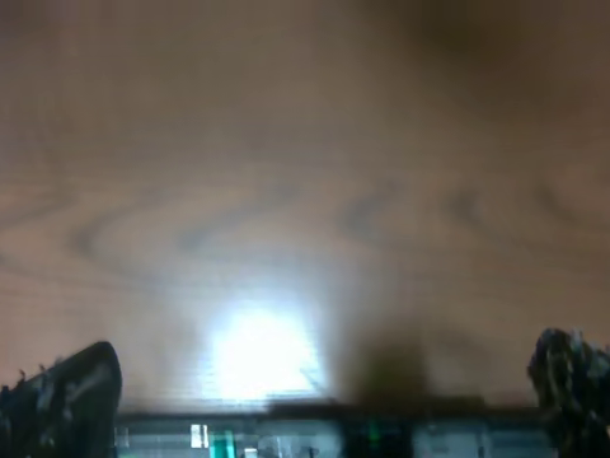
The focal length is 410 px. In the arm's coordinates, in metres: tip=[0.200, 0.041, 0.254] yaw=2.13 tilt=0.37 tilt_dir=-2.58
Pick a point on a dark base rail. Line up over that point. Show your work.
Dark base rail: pixel (311, 411)
Spot straight below the gripper: (315, 249)
Error right in the picture ≈ -0.003 m
Error up in the picture ≈ -0.149 m
Picture right, in the arm's axes = (cos(yaw), sin(yaw)) = (cos(2.13), sin(2.13)) = (-0.531, 0.848)
Picture up, in the arm's axes = (-sin(yaw), cos(yaw)) = (-0.848, -0.531)
Move = error right * picture right + error up * picture up = -0.003 * (-0.531, 0.848) + (-0.149) * (-0.848, -0.531) = (0.128, 0.077) m
Target = tip + move = (0.200, 0.041) + (0.128, 0.077) = (0.328, 0.118) m
Distance to move = sqrt(0.128^2 + 0.077^2) = 0.149 m
Lined up before the move (within 0.02 m)? 0.149 >= 0.02, so no
